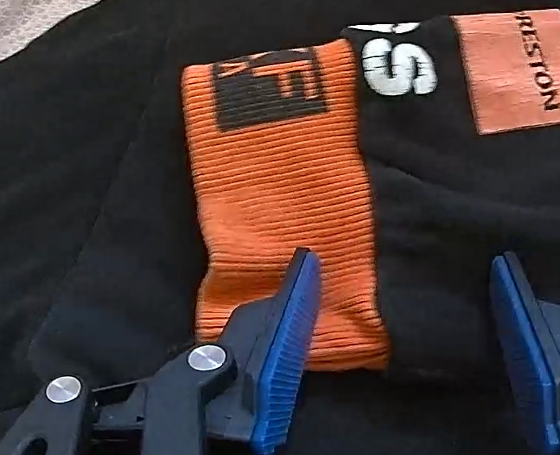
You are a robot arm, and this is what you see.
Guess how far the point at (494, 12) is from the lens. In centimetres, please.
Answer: 14.0 cm
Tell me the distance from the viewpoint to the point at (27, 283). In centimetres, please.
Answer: 13.2 cm
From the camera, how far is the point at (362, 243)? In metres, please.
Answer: 0.117 m
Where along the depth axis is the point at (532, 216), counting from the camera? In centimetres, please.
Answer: 11.6 cm
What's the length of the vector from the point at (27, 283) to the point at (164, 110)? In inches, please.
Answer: 2.6 in
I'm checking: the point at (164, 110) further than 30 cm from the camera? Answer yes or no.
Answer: no
